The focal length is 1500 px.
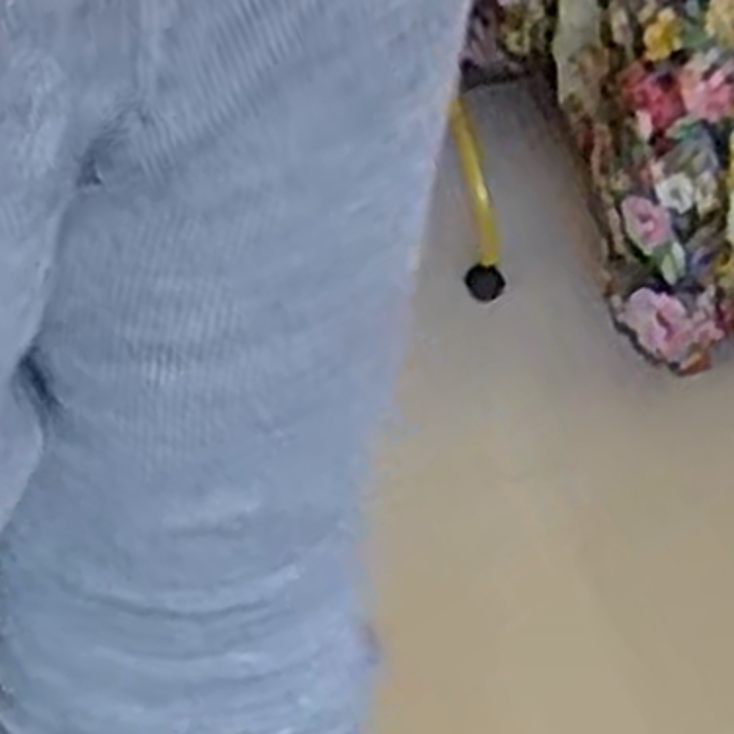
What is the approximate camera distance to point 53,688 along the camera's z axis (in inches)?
13.78

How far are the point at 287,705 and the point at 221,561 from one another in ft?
0.208

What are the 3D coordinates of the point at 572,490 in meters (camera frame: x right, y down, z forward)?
(0.307, 0.184, 2.222)

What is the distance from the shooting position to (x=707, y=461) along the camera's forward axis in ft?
6.741

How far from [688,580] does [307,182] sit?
1.931 meters

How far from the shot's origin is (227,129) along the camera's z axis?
0.226 m

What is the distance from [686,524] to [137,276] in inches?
75.71

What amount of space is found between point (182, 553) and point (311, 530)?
0.028 meters

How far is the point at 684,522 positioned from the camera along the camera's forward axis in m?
2.095

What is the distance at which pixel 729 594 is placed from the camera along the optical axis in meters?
2.043

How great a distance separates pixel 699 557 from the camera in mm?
2075

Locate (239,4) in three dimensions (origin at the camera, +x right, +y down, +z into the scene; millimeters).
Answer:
(-18, -50, 210)

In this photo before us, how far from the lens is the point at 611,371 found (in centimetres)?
217.6

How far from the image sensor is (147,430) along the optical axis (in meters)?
0.272

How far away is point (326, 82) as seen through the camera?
9.14 inches

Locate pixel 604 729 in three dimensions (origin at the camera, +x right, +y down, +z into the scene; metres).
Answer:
(0.346, 0.526, 2.171)
